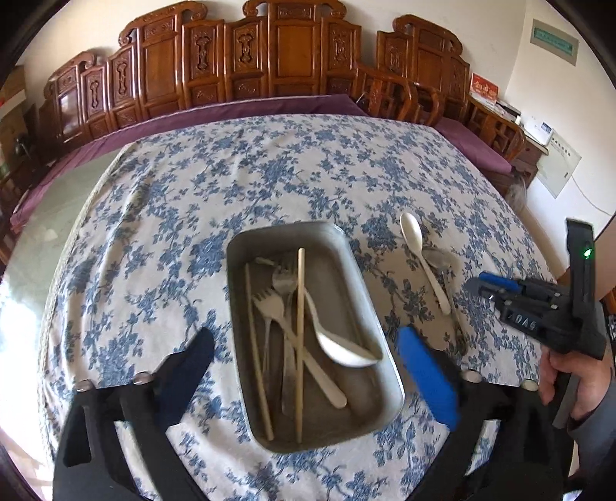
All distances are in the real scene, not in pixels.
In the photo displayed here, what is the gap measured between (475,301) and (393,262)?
137 mm

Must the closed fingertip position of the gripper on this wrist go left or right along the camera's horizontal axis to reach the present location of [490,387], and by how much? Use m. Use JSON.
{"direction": "right", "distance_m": 0.067}

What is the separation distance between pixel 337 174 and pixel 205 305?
30.4cm

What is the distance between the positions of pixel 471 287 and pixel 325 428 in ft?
0.704

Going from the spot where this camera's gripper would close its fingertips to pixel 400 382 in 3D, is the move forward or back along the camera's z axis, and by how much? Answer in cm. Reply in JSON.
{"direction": "forward", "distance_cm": 2.9}

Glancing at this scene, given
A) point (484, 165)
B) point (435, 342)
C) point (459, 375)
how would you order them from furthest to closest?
point (484, 165) > point (435, 342) > point (459, 375)

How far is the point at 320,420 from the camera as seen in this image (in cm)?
18.6

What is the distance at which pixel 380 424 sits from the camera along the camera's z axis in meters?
0.151

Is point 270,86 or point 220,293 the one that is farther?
point 270,86

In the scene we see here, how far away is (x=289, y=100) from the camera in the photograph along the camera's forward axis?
0.934m

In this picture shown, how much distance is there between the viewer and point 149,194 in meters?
0.349

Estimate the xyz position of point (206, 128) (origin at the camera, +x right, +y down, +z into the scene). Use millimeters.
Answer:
(-261, -345, 501)

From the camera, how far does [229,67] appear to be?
2.728 feet

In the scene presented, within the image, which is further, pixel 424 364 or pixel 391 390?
pixel 391 390

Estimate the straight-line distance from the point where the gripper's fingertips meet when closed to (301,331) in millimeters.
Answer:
90

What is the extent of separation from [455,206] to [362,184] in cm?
19.2

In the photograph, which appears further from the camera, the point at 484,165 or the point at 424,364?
the point at 484,165

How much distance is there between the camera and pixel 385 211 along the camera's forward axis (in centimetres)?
35.2

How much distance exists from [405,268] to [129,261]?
38.2 centimetres

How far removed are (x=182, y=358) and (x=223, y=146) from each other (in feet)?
1.559

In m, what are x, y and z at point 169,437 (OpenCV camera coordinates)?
(-0.136, 0.173, 0.155)

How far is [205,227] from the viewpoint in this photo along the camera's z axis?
12.16 inches

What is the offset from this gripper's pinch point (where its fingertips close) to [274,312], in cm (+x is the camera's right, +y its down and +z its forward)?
(-3.2, 1.3, 9.3)

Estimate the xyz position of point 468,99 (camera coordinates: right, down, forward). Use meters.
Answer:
(1.066, -1.082, 1.012)

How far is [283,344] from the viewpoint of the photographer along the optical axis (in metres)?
0.219

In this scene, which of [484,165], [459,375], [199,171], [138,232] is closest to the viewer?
[459,375]

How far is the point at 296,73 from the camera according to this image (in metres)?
0.922
